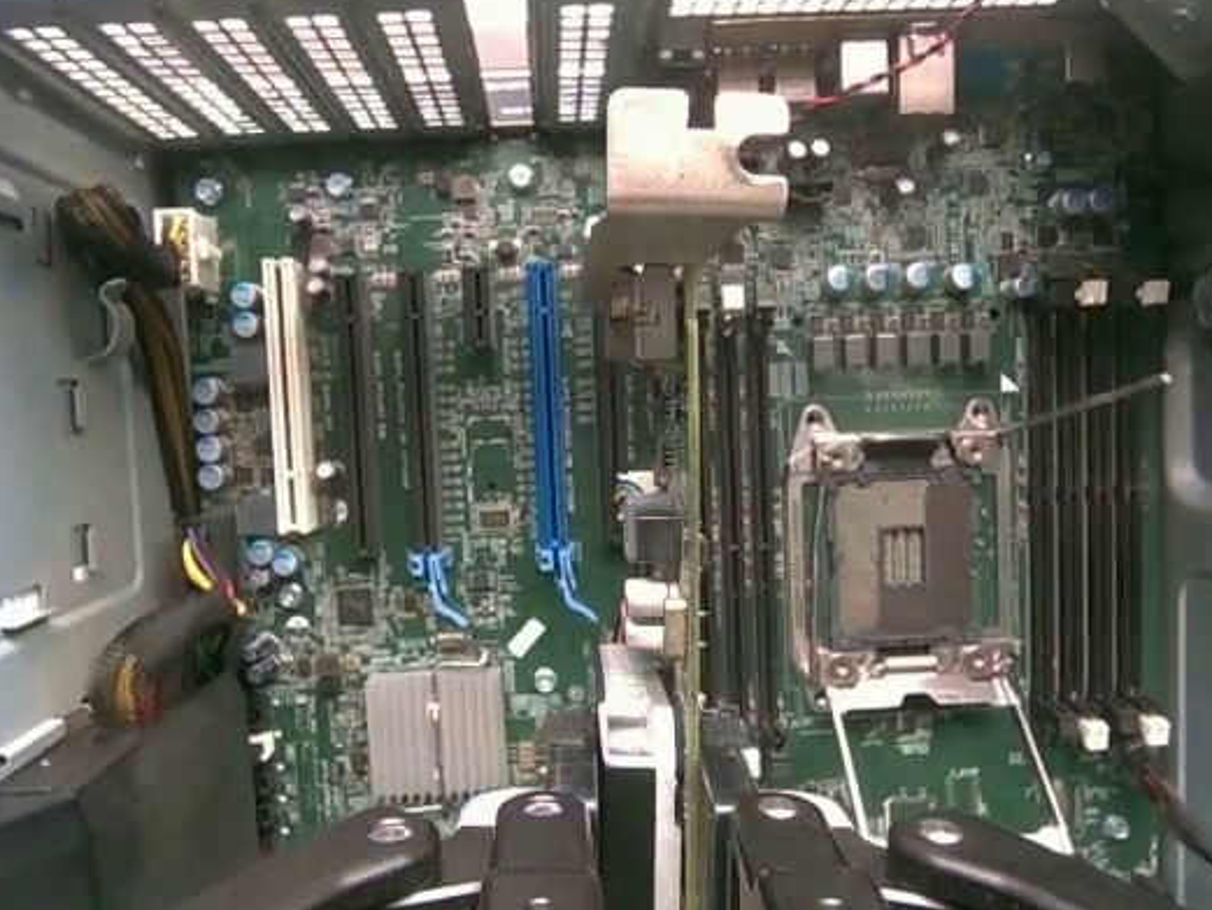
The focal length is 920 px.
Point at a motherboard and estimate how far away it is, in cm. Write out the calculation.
Position in the image: (443, 459)
Opposite edges: (200, 474), (1154, 461)
Span in pixels = √((1154 - 200)² + (474 - 461)²) = 954 px
Real span ≈ 31.5 cm
Distance from the camera = focal length × real span / span in pixels = 920 × 31.5 / 954 = 30.4 cm
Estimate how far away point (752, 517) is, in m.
0.301
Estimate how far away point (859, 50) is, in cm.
26.9
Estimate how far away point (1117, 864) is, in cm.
31.5
